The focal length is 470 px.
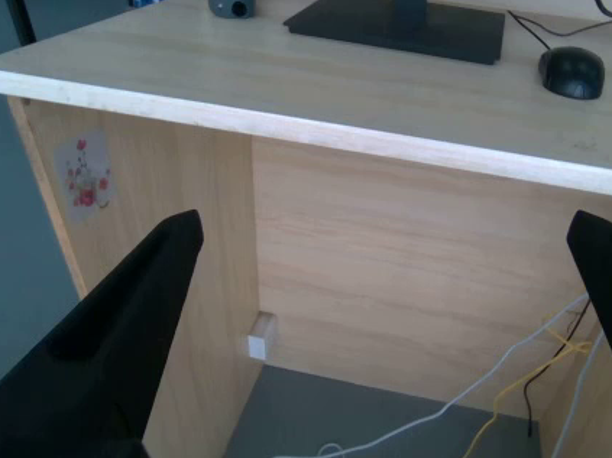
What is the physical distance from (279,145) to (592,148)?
0.582 meters

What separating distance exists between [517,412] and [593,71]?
36.01 inches

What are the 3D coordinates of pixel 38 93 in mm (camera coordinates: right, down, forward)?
(-196, -99, 370)

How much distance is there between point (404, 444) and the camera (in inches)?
40.58

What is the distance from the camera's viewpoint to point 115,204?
0.549 m

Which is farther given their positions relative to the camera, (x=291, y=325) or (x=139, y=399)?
(x=291, y=325)

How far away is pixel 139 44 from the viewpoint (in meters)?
0.440

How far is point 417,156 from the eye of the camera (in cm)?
32.0

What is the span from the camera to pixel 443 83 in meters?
0.396

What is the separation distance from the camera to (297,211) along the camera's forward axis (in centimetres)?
90.0

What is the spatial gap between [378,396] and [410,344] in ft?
0.568

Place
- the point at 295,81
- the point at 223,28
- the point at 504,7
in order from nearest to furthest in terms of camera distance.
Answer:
1. the point at 295,81
2. the point at 223,28
3. the point at 504,7

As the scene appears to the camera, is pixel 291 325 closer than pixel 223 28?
No

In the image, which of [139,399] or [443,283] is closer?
[139,399]

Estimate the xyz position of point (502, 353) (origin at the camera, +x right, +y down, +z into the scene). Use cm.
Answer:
(42.6, 27.3, 98.0)

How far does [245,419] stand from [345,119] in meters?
0.939

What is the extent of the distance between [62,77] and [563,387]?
1.030 metres

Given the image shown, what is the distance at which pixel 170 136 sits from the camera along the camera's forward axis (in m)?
0.607

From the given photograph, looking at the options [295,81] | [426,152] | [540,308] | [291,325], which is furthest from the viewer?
[291,325]

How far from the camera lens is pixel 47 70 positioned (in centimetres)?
37.8

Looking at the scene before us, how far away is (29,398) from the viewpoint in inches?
2.89

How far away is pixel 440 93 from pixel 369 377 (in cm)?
90.0

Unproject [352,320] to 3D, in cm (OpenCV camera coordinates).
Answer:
(10.2, 20.6, 103.5)
